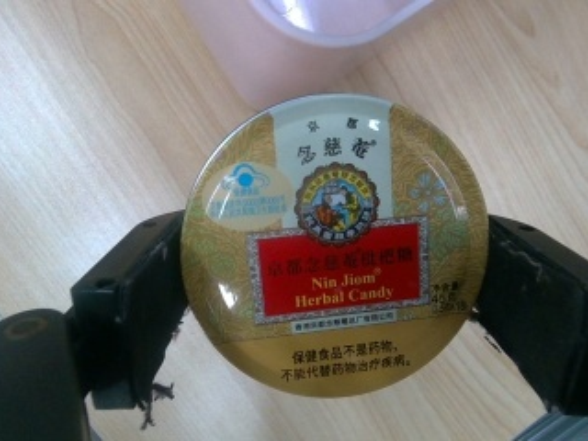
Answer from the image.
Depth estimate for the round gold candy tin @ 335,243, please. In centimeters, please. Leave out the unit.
8.2
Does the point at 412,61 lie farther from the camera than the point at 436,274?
yes
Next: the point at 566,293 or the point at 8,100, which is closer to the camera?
point at 566,293
